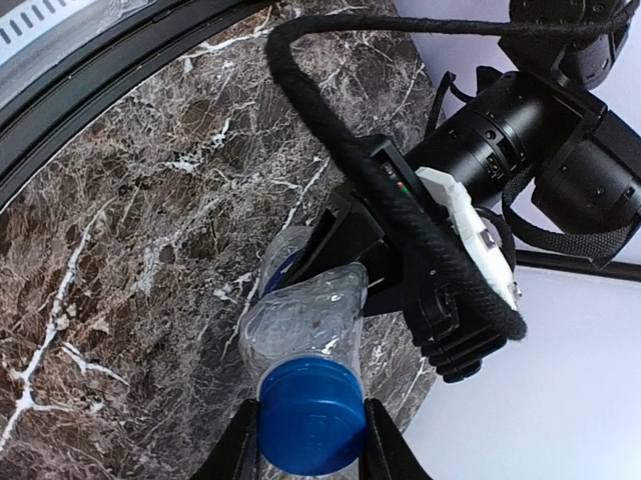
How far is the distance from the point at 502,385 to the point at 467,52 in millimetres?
633

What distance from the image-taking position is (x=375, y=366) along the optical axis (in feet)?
1.611

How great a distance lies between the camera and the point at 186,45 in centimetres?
26.2

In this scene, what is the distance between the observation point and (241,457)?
6.4 cm

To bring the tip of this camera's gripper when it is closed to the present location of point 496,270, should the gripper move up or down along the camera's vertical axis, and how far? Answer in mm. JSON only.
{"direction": "up", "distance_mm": 43}

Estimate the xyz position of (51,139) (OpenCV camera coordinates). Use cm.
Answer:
(-20.0, -7.8, 20.4)

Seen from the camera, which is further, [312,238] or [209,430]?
[209,430]

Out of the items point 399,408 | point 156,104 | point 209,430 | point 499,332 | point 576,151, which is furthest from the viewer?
point 399,408

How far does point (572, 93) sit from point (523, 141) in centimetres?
4.2

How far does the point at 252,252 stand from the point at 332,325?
0.728 ft

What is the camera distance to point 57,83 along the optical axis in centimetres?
19.7

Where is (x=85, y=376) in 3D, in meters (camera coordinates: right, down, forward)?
(-0.192, 0.116, 0.234)

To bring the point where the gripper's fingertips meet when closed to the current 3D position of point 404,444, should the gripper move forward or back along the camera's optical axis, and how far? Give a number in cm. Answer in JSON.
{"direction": "back", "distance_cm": 2.6}

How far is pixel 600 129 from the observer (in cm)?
12.3

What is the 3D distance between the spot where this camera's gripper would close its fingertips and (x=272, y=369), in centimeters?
1.8

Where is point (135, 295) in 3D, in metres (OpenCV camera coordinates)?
(-0.148, 0.046, 0.262)

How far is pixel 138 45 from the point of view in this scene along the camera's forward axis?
0.234 meters

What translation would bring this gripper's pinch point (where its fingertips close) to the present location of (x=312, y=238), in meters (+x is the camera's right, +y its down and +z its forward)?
(0.001, -0.053, 0.083)

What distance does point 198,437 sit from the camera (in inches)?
12.18

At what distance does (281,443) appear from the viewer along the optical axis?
0.266 feet

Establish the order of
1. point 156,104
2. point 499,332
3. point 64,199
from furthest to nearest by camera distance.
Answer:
point 156,104 > point 64,199 > point 499,332

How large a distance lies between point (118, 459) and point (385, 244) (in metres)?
0.321

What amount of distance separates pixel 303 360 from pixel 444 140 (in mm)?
133

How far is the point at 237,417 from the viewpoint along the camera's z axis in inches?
3.13

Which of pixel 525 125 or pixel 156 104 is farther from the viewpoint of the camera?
pixel 156 104

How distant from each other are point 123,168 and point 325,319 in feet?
0.703
